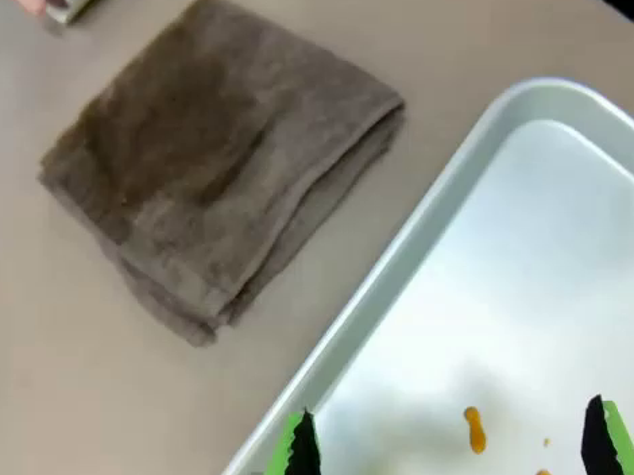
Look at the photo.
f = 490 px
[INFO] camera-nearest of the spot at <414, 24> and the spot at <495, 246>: The spot at <495, 246>.
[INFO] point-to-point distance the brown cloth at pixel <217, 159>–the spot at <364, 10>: 135 millimetres.
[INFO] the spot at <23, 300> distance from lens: 265 millimetres.
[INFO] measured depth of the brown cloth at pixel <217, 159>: 260 millimetres.
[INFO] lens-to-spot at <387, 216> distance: 256 millimetres.
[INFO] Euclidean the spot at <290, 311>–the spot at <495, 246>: 112 millimetres.
